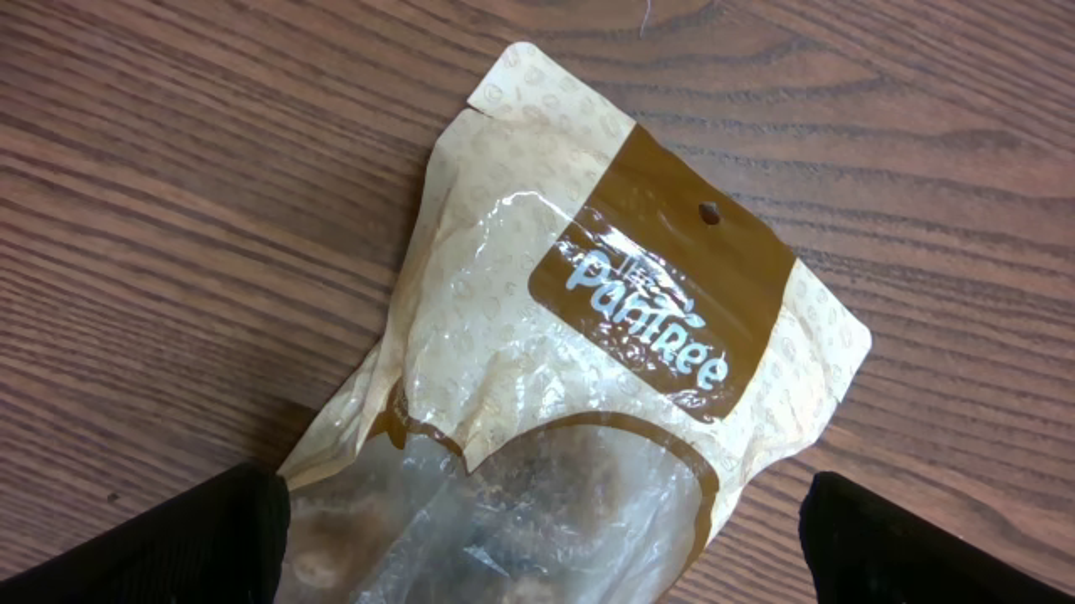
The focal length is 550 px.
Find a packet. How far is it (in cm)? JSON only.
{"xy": [617, 354], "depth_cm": 15.2}
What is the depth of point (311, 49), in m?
0.170
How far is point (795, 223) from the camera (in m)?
0.184
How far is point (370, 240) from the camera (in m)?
0.173
